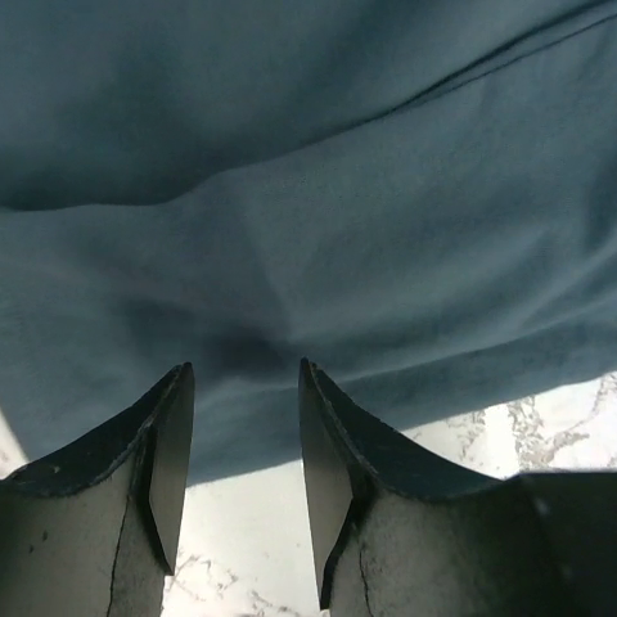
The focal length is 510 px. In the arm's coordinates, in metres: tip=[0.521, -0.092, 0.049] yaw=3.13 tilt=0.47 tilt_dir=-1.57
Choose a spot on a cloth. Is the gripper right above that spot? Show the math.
Cloth: pixel (397, 193)
Going straight down, the gripper lands at: (244, 333)
Offset right in the picture ≈ 0.046 m
Offset up in the picture ≈ 0.049 m
Picture right, in the arm's axes = (cos(yaw), sin(yaw)) = (cos(3.13), sin(3.13)) = (-1.000, 0.012)
Picture up, in the arm's axes = (-sin(yaw), cos(yaw)) = (-0.012, -1.000)
Move = offset right · picture right + offset up · picture up = 0.046 · (-1.000, 0.012) + 0.049 · (-0.012, -1.000) = (-0.047, -0.048) m
New position = tip + move = (0.521, -0.092) + (-0.047, -0.048) = (0.474, -0.140) m
Distance to move = √((-0.047)² + (-0.048)²) = 0.067 m
Lined up (within 0.02 m)? 0.067 ≥ 0.02, so no
